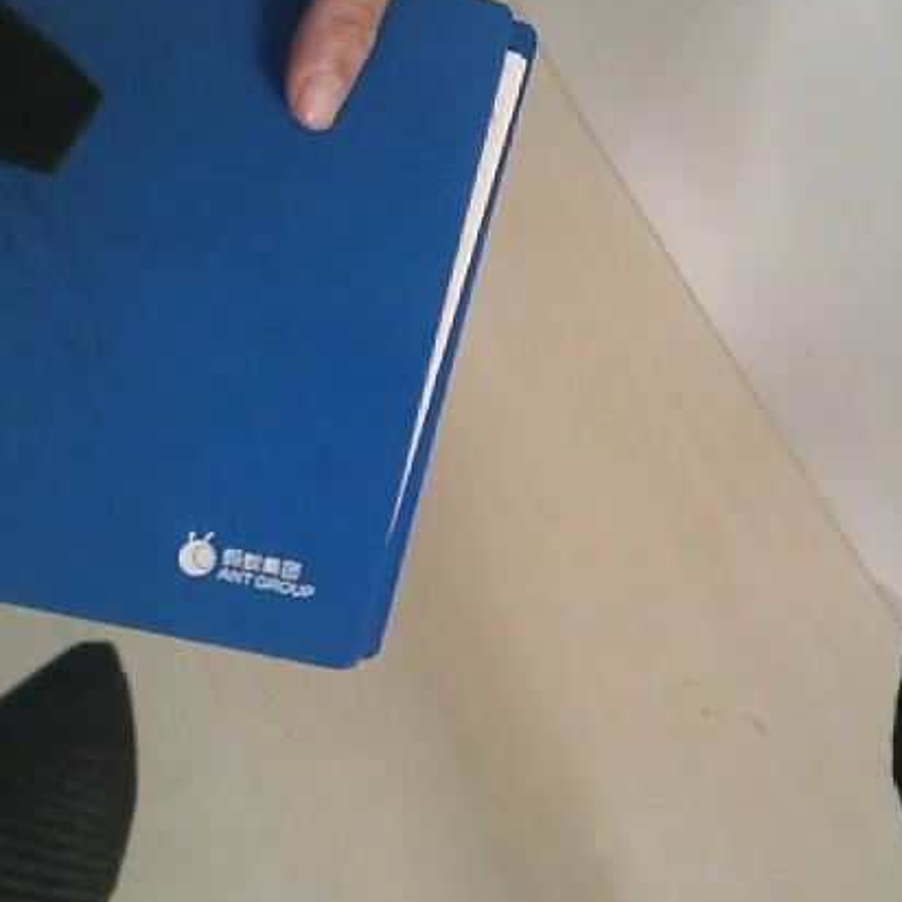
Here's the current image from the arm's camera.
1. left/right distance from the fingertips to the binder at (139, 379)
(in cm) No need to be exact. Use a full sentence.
Laterally, the binder at (139, 379) lies away from the gripper tips by 7 cm to the left.
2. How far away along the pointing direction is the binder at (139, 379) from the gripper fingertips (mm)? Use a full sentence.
The remaining forward travel before the fingers are even with the binder at (139, 379) is 94 mm.
